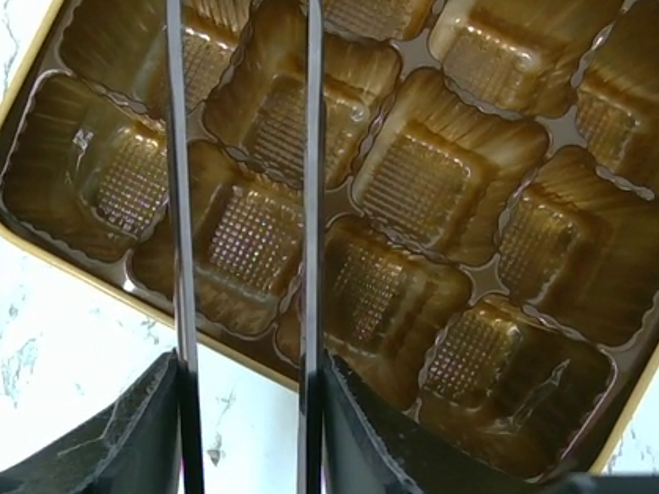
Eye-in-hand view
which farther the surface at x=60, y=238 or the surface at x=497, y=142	surface at x=497, y=142
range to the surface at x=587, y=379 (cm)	17.7
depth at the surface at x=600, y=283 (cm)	19.6
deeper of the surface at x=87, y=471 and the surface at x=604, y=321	surface at x=604, y=321
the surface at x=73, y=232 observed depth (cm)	17.5
